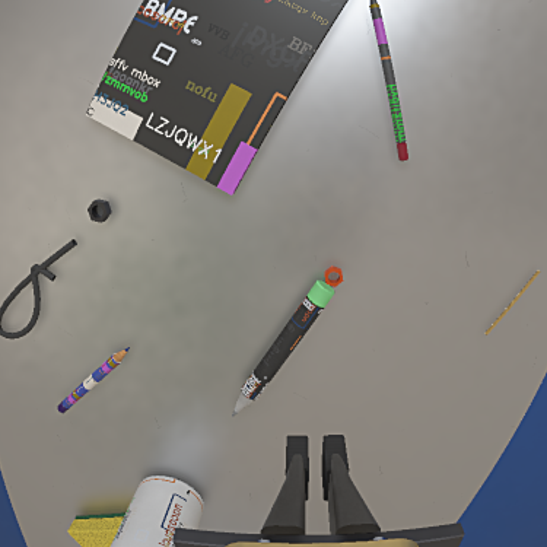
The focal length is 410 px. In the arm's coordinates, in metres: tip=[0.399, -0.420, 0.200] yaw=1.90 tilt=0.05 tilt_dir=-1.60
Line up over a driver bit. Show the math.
Driver bit: pixel (512, 302)
Going straight down, the gripper lands at: (315, 309)
Offset right in the picture ≈ 0.162 m
Offset up in the picture ≈ 0.001 m
Picture right, in the arm's axes = (cos(yaw), sin(yaw)) = (cos(1.90), sin(1.90)) = (-0.323, 0.946)
Picture up, in the arm's axes = (-sin(yaw), cos(yaw)) = (-0.946, -0.323)
Move = offset right · picture right + offset up · picture up = 0.162 · (-0.323, 0.946) + 0.001 · (-0.946, -0.323) = (-0.053, 0.153) m
Target = tip + move = (0.399, -0.420) + (-0.053, 0.153) = (0.346, -0.267) m
Length of the move = √((-0.053)² + 0.153²) = 0.162 m
Lined up before moving (within 0.02 m)? 0.162 ≥ 0.02, so no
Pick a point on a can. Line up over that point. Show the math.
Can: pixel (152, 534)
Going straight down, the gripper lands at: (315, 309)
Offset right in the picture ≈ -0.138 m
Offset up in the picture ≈ -0.201 m
Picture right, in the arm's axes = (cos(yaw), sin(yaw)) = (cos(1.90), sin(1.90)) = (-0.323, 0.946)
Picture up, in the arm's axes = (-sin(yaw), cos(yaw)) = (-0.946, -0.323)
Move = offset right · picture right + offset up · picture up = -0.138 · (-0.323, 0.946) + (-0.201) · (-0.946, -0.323) = (0.235, -0.066) m
Target = tip + move = (0.399, -0.420) + (0.235, -0.066) = (0.634, -0.486) m
Length of the move = √(0.235² + (-0.066)²) = 0.244 m
Lined up before moving (within 0.02 m)? 0.244 ≥ 0.02, so no
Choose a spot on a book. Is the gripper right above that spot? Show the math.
Book: pixel (223, 41)
Going straight down, the gripper lands at: (315, 309)
Offset right in the picture ≈ -0.065 m
Offset up in the picture ≈ 0.191 m
Picture right, in the arm's axes = (cos(yaw), sin(yaw)) = (cos(1.90), sin(1.90)) = (-0.323, 0.946)
Picture up, in the arm's axes = (-sin(yaw), cos(yaw)) = (-0.946, -0.323)
Move = offset right · picture right + offset up · picture up = -0.065 · (-0.323, 0.946) + 0.191 · (-0.946, -0.323) = (-0.160, -0.123) m
Target = tip + move = (0.399, -0.420) + (-0.160, -0.123) = (0.239, -0.543) m
Length of the move = √((-0.160)² + (-0.123)²) = 0.202 m
Lined up (within 0.02 m)? 0.202 ≥ 0.02, so no
